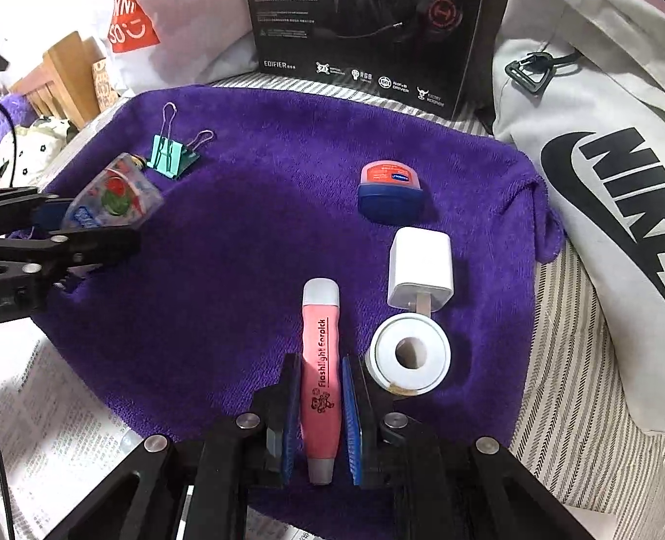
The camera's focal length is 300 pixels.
Query: At what distance from the camera does pixel (419,402) appear?
Result: About 11.7 cm
Query: Would you say pixel (143,305) or pixel (100,145) is farther from the camera?
Result: Pixel (100,145)
Query: Between pixel (353,104) and pixel (435,91), what's the distance?
Result: About 9.7 cm
